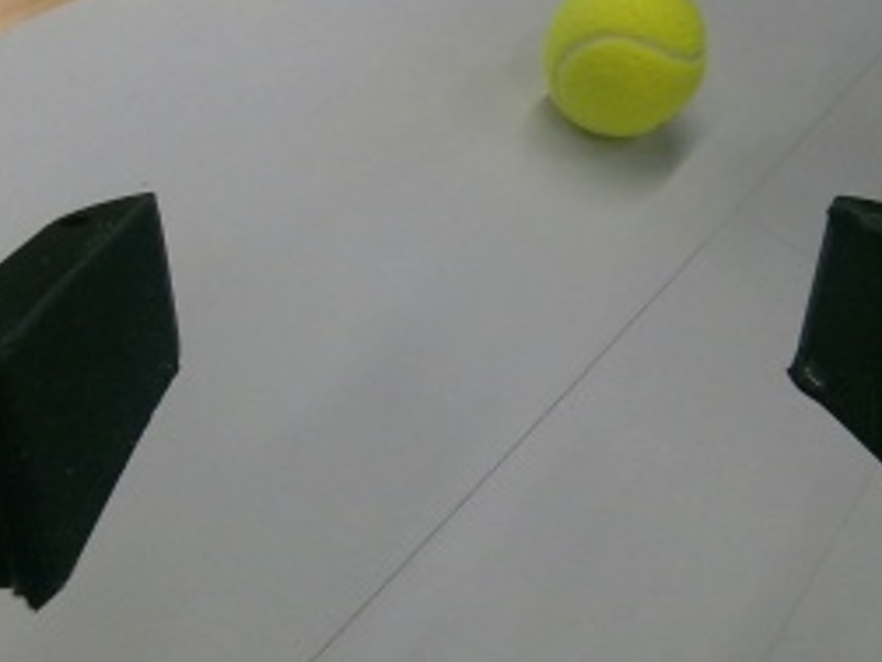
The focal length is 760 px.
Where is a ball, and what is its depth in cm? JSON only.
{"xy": [628, 50], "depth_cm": 28.7}
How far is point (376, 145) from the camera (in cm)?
31.8
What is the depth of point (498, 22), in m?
0.381
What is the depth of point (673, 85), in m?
0.295
